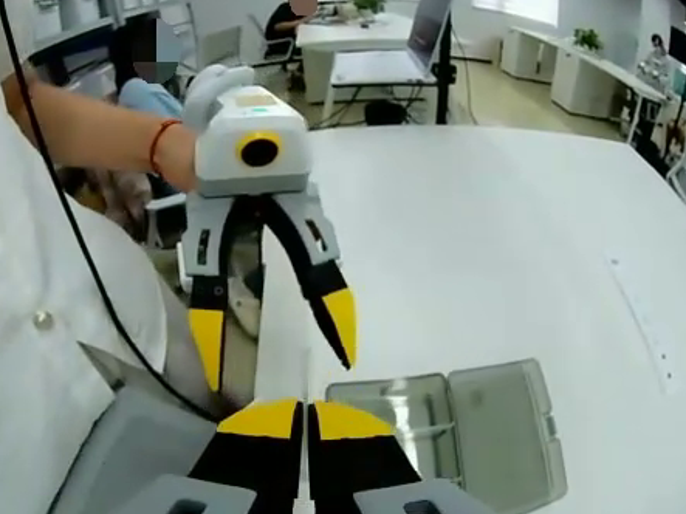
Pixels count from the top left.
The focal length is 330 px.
Seen from the camera, the spot at pixel (110, 16) lies at a depth of 1139mm.
Between the spot at pixel (500, 223) and the spot at pixel (451, 389), the distance is 320mm.
The scene depth at the spot at pixel (488, 19) is 3470mm.
The distance separating the spot at pixel (536, 431) and the spot at pixel (428, 2) is roughly 1005mm.
The camera is separated from the spot at pixel (536, 431) by 261mm.
A string stretched from the spot at pixel (488, 19) to the spot at pixel (493, 129) would measure 4468mm.
Checking the spot at pixel (493, 129) against the spot at pixel (451, 389), the one with less depth is the spot at pixel (451, 389).
